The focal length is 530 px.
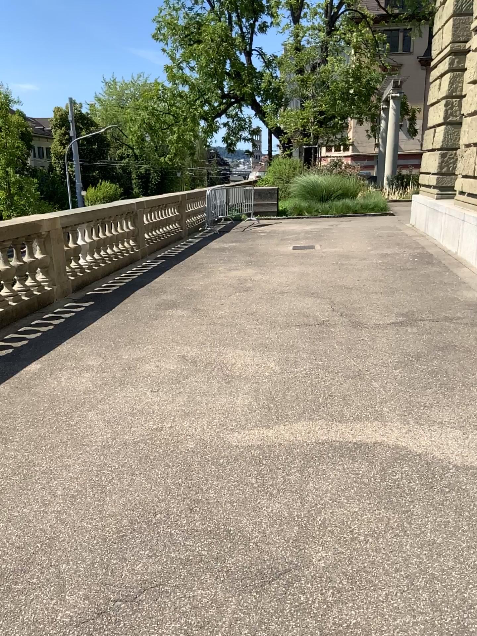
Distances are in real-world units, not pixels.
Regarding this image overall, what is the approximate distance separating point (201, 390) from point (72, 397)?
0.95 m

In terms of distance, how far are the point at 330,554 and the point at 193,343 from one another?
2.98 m

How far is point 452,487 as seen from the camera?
2.54 meters

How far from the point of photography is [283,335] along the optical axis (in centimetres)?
491

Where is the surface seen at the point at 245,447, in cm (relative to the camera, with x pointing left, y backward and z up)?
(-5, -305, -78)

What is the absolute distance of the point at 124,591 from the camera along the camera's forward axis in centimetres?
201

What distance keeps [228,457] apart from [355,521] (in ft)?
2.77

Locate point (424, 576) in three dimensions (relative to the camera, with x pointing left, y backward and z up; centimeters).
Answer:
(-71, -201, -101)

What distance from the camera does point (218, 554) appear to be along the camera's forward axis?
2.19 metres

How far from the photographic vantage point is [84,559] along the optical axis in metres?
2.20

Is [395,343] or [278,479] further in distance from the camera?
[395,343]

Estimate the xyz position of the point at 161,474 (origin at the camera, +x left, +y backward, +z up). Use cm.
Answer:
(40, -278, -86)

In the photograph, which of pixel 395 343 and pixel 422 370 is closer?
pixel 422 370

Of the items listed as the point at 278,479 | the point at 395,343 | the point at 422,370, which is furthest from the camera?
the point at 395,343

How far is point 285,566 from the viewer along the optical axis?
2.10 m

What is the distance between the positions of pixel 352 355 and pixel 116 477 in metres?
2.28

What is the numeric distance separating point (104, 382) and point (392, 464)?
233 cm

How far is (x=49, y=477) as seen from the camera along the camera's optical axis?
9.29 feet

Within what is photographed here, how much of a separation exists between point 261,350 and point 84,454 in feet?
6.44

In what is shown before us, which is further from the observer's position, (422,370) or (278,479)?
(422,370)

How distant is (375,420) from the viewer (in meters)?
3.29

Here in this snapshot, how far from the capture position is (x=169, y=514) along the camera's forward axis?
245cm

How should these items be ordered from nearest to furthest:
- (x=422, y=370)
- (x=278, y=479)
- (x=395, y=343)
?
(x=278, y=479) < (x=422, y=370) < (x=395, y=343)
